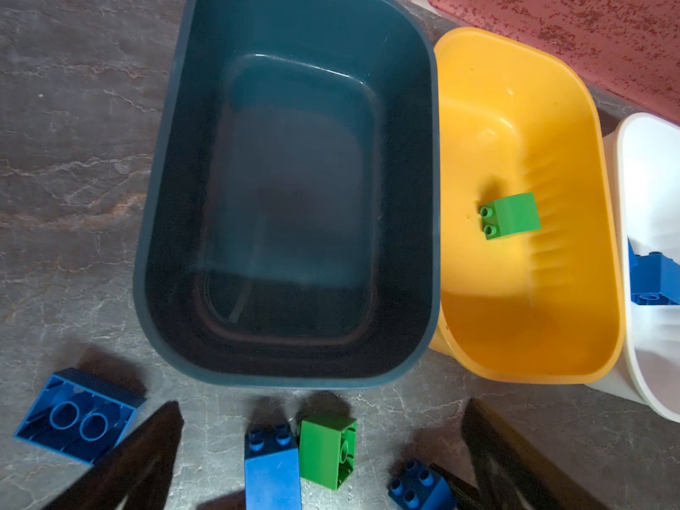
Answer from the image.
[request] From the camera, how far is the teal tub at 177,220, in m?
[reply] 0.167 m.
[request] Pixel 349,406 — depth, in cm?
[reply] 21.8 cm.
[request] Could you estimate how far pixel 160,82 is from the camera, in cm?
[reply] 21.2 cm.
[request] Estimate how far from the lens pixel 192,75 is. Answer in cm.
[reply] 16.9 cm.
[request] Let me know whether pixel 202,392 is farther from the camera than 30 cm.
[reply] Nope.
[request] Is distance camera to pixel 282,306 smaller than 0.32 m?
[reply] Yep.
